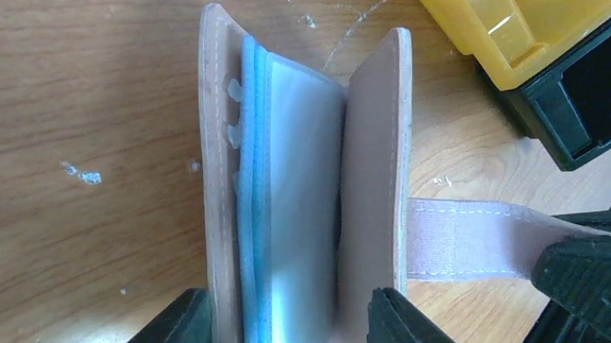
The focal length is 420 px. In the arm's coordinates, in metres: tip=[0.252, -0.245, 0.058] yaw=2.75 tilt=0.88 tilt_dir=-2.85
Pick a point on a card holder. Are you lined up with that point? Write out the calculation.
Card holder: pixel (396, 236)
Going straight down, the gripper lands at: (264, 307)
Error right in the picture ≈ 0.024 m
Error up in the picture ≈ 0.018 m
Picture right, in the arm's axes = (cos(yaw), sin(yaw)) = (cos(2.75), sin(2.75)) = (-0.924, 0.382)
Picture up, in the arm's axes = (-sin(yaw), cos(yaw)) = (-0.382, -0.924)
Move = error right × picture right + error up × picture up = 0.024 × (-0.924, 0.382) + 0.018 × (-0.382, -0.924) = (-0.029, -0.007) m
New position = tip + move = (0.252, -0.245) + (-0.029, -0.007) = (0.223, -0.252) m
Length of the move = √((-0.029)² + (-0.007)²) = 0.030 m
Lined up (within 0.02 m)? 0.030 ≥ 0.02, so no
